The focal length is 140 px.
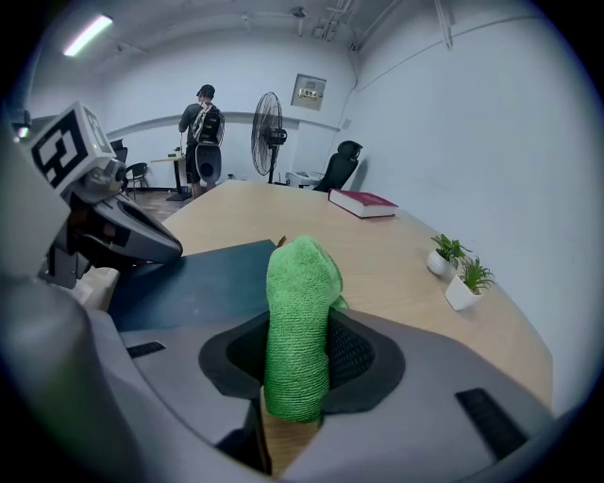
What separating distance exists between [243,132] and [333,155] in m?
1.754

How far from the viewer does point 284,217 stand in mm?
344

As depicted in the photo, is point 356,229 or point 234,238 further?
point 356,229

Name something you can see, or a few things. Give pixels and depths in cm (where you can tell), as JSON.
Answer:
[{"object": "standing person", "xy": [202, 131]}, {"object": "notebook", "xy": [198, 278], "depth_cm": 13.2}, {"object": "cloth", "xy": [300, 321]}]

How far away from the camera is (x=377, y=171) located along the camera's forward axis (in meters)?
1.199

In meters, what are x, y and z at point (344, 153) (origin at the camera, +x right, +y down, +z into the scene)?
(0.388, -0.804, 1.230)

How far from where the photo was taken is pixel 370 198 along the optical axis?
547 mm

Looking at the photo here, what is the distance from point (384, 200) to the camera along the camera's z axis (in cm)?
58.3

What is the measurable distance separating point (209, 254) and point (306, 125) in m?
2.501

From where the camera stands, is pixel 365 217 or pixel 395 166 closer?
pixel 365 217

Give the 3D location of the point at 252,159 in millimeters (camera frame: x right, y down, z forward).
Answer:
(-882, -1326, 2203)

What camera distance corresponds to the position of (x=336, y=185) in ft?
4.891

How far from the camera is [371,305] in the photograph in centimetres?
16.5

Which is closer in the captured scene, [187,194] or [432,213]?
[432,213]

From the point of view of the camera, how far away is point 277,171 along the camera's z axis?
2.325m

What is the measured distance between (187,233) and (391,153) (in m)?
1.418

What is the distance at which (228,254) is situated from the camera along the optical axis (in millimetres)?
176

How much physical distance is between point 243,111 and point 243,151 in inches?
25.48
